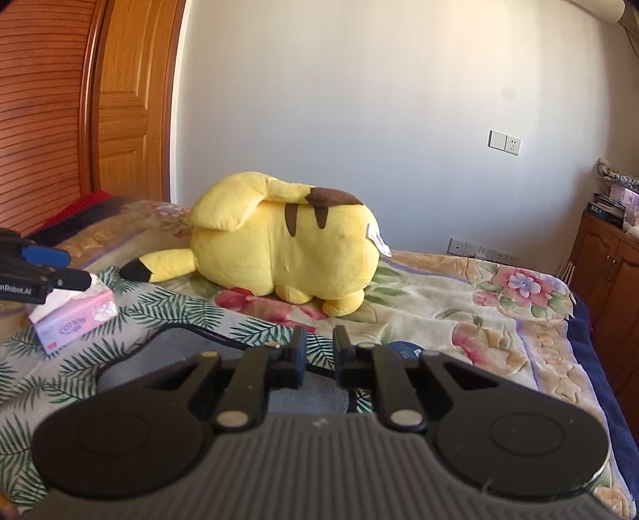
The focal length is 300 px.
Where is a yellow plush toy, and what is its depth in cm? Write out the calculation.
Pixel: (264, 235)
Endpoints: (248, 290), (268, 176)
Size in the image = sqrt((268 - 248)^2 + (290 - 176)^2) = 116 px
Actual size: about 21.7 cm
Distance from the camera = focal length * actual size / size in the image = 300 * 21.7 / 116 = 56.1 cm
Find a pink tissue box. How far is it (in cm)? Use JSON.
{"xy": [74, 306], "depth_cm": 32.3}
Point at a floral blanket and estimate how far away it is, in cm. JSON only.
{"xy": [500, 318], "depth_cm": 54.9}
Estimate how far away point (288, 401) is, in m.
0.316
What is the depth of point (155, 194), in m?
1.615
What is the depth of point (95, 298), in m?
0.355
